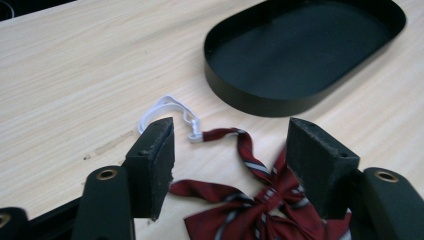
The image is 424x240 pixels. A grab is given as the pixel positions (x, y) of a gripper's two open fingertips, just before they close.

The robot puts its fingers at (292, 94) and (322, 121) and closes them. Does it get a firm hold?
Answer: Yes

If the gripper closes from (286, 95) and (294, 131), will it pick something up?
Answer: Yes

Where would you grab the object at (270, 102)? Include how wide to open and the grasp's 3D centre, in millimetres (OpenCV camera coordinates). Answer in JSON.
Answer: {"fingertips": [[316, 86], [331, 109]], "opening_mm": 34, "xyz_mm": [121, -24, 234]}

